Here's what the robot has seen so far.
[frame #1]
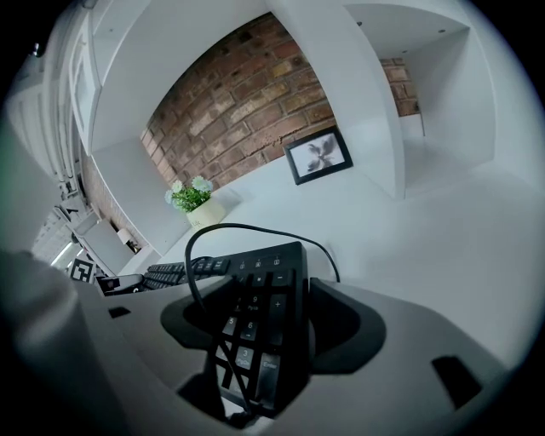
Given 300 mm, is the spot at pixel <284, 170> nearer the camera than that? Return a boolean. false
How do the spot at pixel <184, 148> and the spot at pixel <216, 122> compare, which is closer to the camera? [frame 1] the spot at pixel <216, 122>
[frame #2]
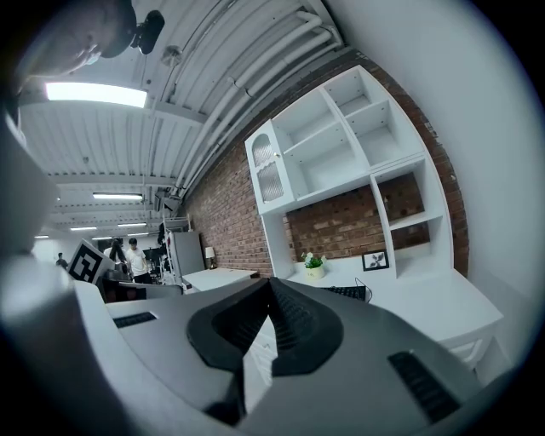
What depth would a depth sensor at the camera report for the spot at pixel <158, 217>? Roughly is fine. about 3573 mm
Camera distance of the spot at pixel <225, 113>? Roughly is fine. about 1420 mm
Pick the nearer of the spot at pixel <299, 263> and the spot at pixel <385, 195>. the spot at pixel <385, 195>
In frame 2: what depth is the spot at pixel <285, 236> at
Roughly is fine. about 1035 mm
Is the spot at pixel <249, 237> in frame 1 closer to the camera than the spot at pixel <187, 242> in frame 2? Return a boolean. true
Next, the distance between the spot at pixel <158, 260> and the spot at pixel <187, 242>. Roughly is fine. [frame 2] about 2150 mm
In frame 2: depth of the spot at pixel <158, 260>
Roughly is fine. about 2987 mm
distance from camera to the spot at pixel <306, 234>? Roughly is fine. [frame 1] about 186 mm
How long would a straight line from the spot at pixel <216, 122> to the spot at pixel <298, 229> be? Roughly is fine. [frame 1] about 460 mm
